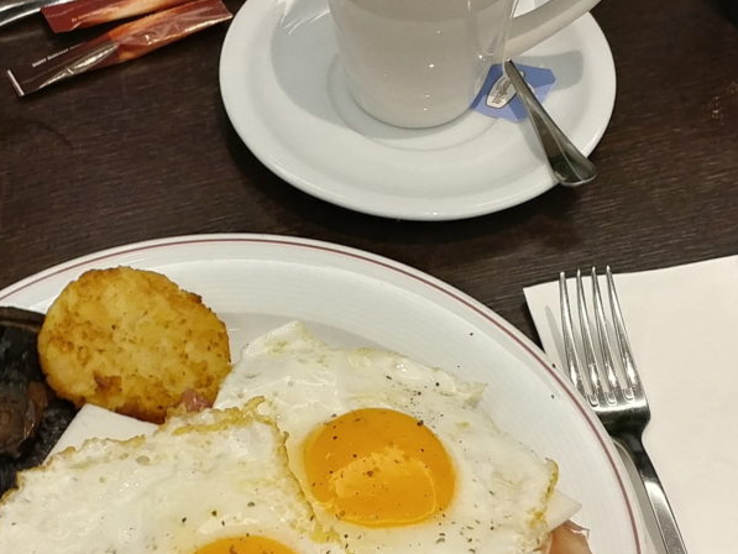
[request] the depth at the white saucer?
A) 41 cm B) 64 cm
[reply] B) 64 cm
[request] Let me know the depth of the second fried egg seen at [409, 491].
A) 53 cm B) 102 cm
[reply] A) 53 cm
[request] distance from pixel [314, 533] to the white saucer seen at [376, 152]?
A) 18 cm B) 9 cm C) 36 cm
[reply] A) 18 cm
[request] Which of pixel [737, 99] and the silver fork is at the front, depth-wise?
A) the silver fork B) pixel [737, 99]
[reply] A) the silver fork
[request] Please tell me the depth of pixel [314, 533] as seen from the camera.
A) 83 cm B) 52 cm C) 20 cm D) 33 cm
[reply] B) 52 cm
